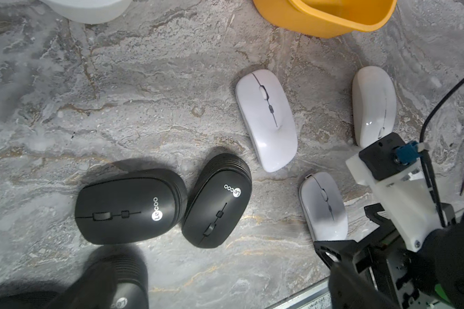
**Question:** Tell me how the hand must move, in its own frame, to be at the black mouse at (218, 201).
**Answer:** left: 0.4 cm / down: 5.9 cm / forward: 12.1 cm

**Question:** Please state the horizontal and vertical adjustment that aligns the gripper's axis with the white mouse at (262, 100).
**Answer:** right: 4.2 cm / up: 2.1 cm

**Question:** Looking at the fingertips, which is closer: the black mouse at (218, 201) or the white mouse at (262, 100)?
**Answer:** the black mouse

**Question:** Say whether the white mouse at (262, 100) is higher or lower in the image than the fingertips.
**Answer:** higher

